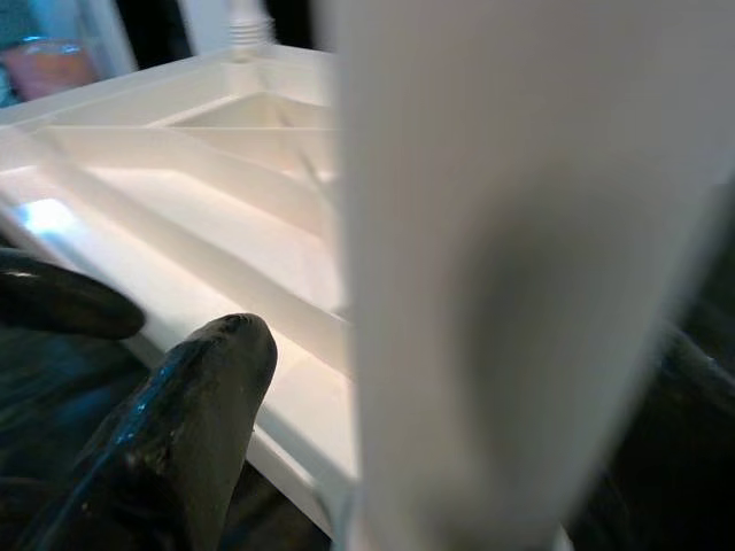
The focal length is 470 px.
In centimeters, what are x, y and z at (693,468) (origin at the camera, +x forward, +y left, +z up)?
(6.1, -4.3, -2.6)

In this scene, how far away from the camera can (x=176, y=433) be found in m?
0.061

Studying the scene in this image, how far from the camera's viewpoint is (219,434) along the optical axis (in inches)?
2.95

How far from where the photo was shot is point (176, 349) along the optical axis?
0.073m

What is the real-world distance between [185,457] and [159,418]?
0.037ft

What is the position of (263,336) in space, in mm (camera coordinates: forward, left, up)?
(95, 21, -14)

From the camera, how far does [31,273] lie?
14.9cm

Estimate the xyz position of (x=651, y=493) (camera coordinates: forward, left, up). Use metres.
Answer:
(0.063, -0.038, -0.030)

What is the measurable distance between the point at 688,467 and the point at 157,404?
0.070m

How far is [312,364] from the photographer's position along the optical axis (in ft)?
0.518

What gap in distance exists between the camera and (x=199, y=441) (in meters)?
0.068

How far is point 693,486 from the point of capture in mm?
60

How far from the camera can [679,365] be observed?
7.4 centimetres

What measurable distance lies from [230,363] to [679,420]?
0.219 ft

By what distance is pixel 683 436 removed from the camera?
0.063 m
